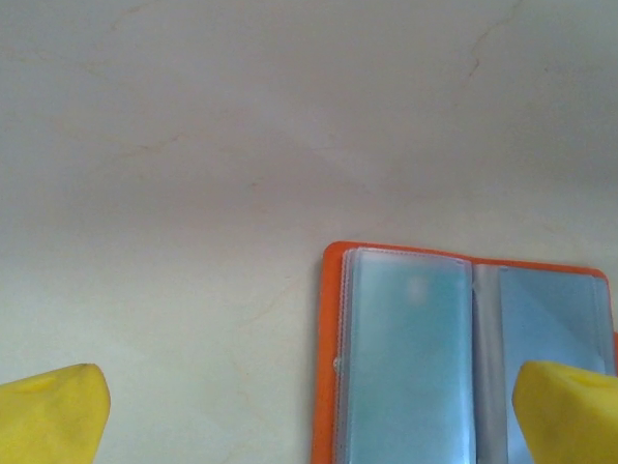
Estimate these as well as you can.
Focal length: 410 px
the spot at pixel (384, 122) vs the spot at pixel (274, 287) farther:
The spot at pixel (384, 122).
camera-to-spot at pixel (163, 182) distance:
18.0 cm.
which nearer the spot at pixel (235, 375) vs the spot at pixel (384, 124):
The spot at pixel (235, 375).
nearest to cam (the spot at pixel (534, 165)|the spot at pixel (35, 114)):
The spot at pixel (35, 114).
